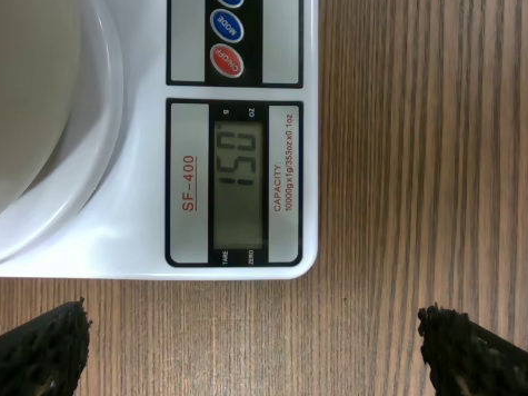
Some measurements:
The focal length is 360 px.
The bowl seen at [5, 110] has a depth from the camera of 77 mm.
The gripper's remaining advance to be level with the scale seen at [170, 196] is 60 mm.
Projected onto the approach axis, the distance from the fingertips to the grey display seen at [239, 168] comes to 67 mm.
The left/right gap between the gripper fingers and the bowl measures 55 mm to the left.
To reach the scale, the hand has to go left.
The side offset from the fingertips to the grey display seen at [239, 168] works out to 10 mm to the left.
Aligning the fingers with the scale, as seen in the wrist camera, takes a vertical move of 8 mm up.
